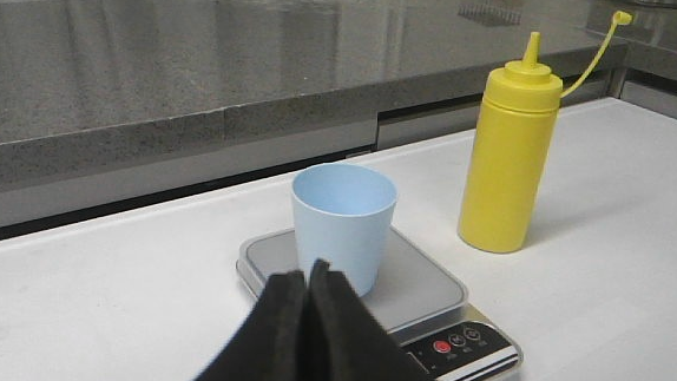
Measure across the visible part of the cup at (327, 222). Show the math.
Actual span: about 6.6 cm
Endpoints: (293, 214), (386, 237)
Span in the image = sqrt((386 - 293)^2 + (237 - 214)^2) = 96 px
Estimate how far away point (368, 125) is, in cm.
73.8
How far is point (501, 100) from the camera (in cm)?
50.4
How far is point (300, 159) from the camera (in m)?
0.70
